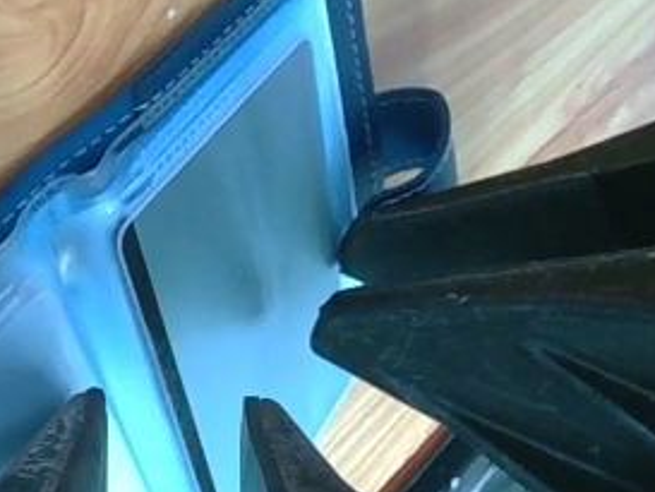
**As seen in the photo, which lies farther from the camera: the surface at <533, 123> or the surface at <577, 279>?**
The surface at <533, 123>

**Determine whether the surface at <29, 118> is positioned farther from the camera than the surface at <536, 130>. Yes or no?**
No

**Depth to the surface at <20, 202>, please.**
0.136 m

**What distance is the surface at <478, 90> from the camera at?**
0.258 m

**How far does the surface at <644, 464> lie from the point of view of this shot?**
0.182 m

